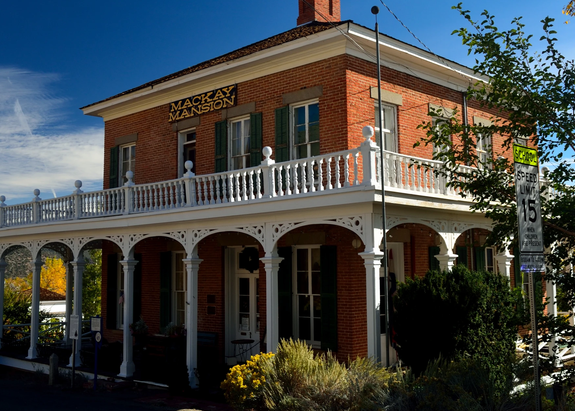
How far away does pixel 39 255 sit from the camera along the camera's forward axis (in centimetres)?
1886

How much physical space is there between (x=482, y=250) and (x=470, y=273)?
7.23m

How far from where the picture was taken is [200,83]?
1702 cm

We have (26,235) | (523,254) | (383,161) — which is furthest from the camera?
(26,235)

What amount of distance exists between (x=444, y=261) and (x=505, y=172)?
2.36 meters

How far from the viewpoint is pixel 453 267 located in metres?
10.9

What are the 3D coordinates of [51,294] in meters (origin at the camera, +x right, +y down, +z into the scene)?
(-14.90, 5.61, 39.51)

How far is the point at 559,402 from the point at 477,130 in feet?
14.3

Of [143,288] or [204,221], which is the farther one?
[143,288]

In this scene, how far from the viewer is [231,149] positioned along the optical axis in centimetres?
1653

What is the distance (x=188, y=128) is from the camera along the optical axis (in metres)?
17.7

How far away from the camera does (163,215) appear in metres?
14.7

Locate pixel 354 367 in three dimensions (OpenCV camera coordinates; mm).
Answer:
(1065, 2563, 9876)

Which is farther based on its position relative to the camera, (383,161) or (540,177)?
(540,177)

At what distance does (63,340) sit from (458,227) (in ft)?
46.8

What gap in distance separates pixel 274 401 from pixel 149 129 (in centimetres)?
1136

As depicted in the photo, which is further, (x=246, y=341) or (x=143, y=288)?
(x=143, y=288)

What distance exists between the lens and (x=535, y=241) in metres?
7.25

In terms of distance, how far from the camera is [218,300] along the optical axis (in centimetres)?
1652

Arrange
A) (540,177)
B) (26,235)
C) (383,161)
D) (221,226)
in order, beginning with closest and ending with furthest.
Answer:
(383,161), (221,226), (540,177), (26,235)

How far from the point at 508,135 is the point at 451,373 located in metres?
7.97

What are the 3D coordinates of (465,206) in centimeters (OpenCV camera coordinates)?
(372, 1, 1286)

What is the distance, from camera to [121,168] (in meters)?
20.3
